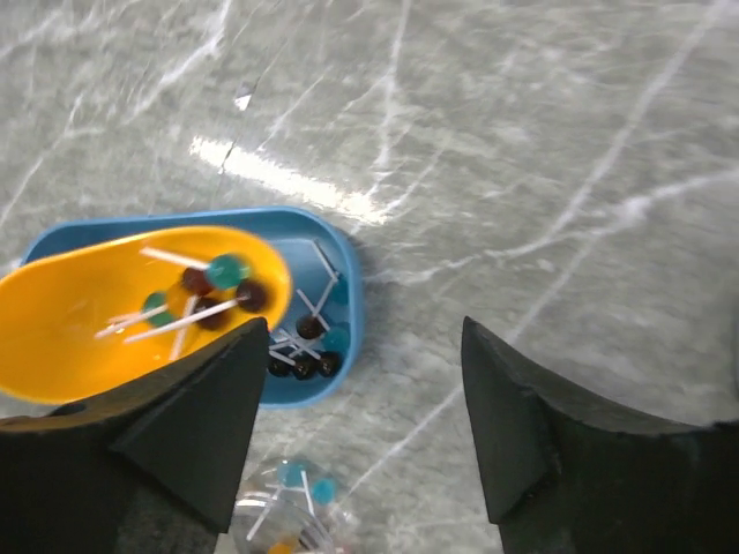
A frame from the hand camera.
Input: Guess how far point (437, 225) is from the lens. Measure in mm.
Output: 260
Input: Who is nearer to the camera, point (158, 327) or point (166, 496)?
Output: point (166, 496)
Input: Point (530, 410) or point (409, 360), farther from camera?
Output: point (409, 360)
